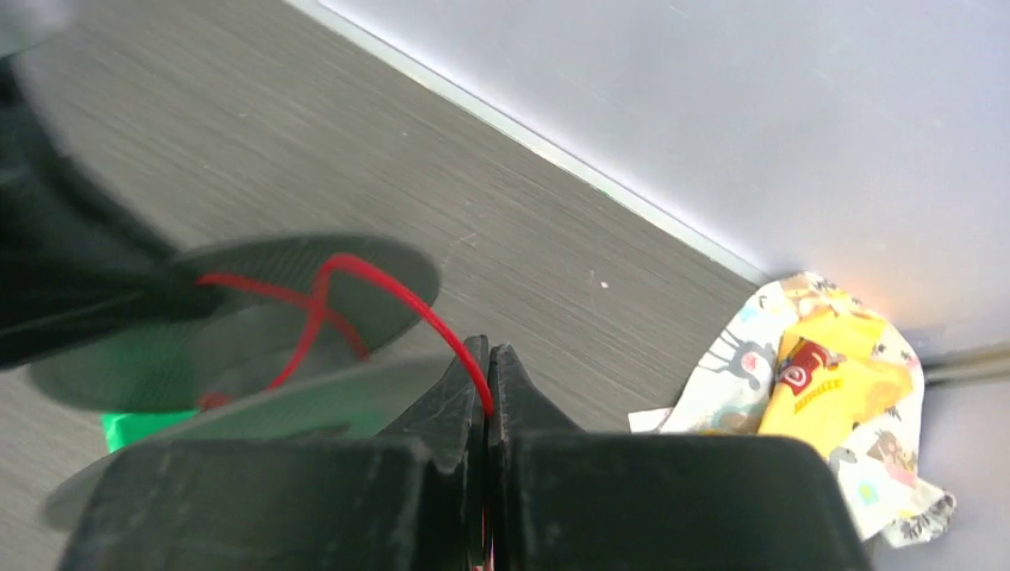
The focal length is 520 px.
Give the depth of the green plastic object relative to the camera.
37.2 cm
